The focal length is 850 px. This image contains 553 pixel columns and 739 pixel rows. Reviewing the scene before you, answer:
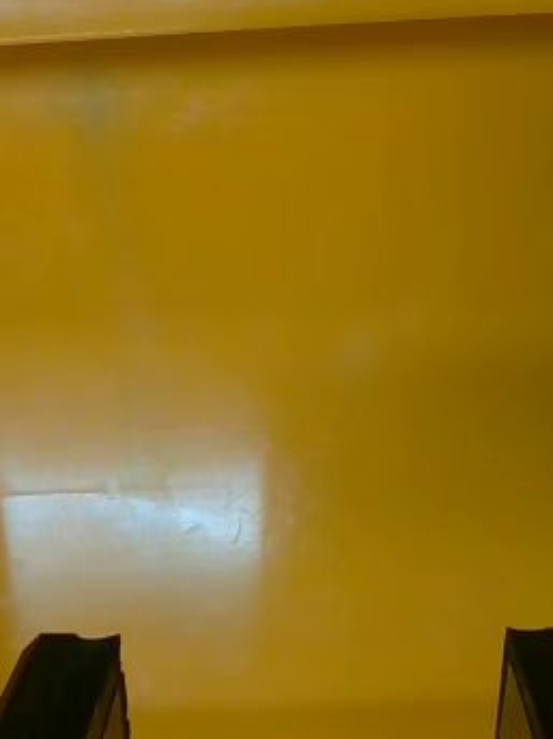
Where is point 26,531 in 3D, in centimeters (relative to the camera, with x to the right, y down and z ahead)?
(-7.7, 4.9, 27.5)

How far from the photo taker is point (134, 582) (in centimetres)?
28.2

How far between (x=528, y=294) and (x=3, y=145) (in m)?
0.145

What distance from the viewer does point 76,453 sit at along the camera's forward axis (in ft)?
0.852

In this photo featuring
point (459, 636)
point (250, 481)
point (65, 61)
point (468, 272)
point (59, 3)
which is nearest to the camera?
point (59, 3)

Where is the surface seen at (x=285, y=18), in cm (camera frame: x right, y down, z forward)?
(0.1, -5.9, 13.7)

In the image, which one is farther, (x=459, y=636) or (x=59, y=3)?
(x=459, y=636)

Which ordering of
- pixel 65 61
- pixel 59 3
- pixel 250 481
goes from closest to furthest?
pixel 59 3, pixel 65 61, pixel 250 481

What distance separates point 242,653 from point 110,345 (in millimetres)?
118

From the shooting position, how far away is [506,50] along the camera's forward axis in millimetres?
198

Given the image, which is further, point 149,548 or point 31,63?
point 149,548

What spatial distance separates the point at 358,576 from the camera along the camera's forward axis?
276 millimetres

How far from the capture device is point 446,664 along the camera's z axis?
29.3 centimetres

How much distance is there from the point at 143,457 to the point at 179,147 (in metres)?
0.095

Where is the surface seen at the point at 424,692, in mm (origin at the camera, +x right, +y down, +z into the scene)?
(51, 108, 299)

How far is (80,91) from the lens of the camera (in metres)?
0.208

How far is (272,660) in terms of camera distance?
0.295 meters

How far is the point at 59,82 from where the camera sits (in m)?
0.207

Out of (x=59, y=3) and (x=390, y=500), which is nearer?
(x=59, y=3)

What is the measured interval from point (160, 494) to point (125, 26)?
0.518 feet

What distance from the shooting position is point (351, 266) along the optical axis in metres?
0.227

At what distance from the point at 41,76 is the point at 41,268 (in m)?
0.052

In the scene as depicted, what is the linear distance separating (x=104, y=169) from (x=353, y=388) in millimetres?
92
